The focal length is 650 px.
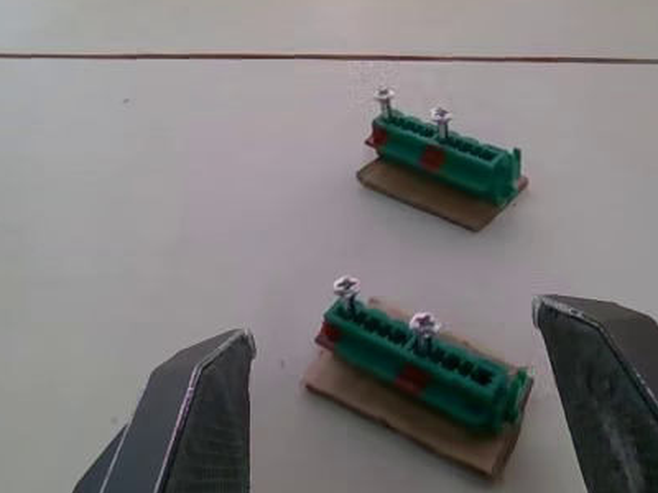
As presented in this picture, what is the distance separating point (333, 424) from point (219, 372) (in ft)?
0.212

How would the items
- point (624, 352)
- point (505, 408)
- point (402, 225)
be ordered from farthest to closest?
1. point (402, 225)
2. point (505, 408)
3. point (624, 352)

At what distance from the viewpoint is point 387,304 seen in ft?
0.549

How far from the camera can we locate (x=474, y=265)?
0.175 meters

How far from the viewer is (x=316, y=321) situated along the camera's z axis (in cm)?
16.6

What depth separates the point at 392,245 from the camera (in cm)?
18.3

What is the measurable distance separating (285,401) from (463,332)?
0.156ft

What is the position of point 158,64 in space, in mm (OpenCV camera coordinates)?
(-69, -74, 267)

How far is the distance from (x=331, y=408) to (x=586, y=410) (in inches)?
2.91

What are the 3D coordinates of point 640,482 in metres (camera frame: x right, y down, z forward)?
(0.034, 0.026, 0.067)

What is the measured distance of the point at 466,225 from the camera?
18.3cm

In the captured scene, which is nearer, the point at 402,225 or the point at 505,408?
the point at 505,408

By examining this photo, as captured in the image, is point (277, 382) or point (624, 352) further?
point (277, 382)

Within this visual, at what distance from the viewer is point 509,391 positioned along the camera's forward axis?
0.132 meters

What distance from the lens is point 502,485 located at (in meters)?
0.129

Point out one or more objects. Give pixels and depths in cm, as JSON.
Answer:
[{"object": "green connector block", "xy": [421, 368], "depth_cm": 13.6}]

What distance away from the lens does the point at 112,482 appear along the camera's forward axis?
6.4 cm
